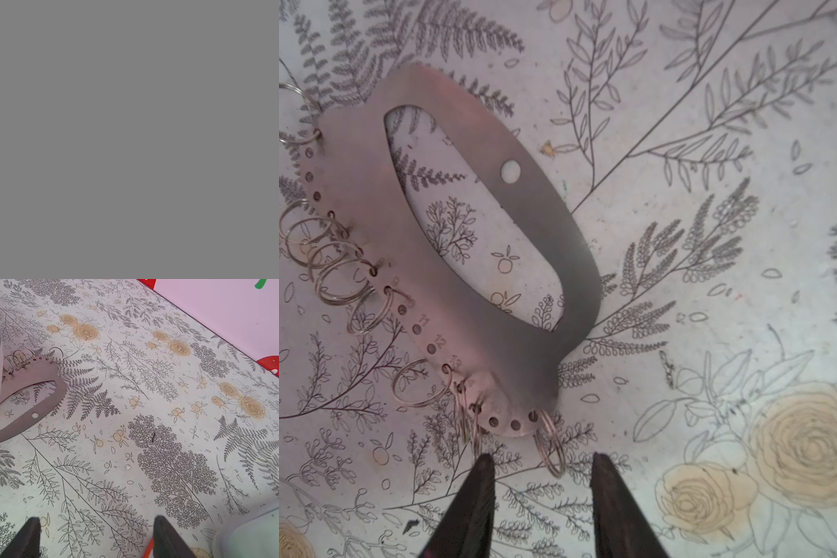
depth reading for the spot at pixel (136, 540) ... 20.6 centimetres
closer: the spot at pixel (110, 377) or the spot at pixel (235, 400) ... the spot at pixel (110, 377)
the spot at pixel (224, 466) distance from viewpoint ... 28.7 centimetres
depth to the spot at pixel (60, 482) ... 20.6 centimetres
Euclidean distance the spot at pixel (140, 428) to the spot at pixel (136, 540) ... 12.0 centimetres
measured depth of the spot at pixel (40, 462) ... 20.9 centimetres
the spot at pixel (140, 428) camera depth ... 27.6 centimetres
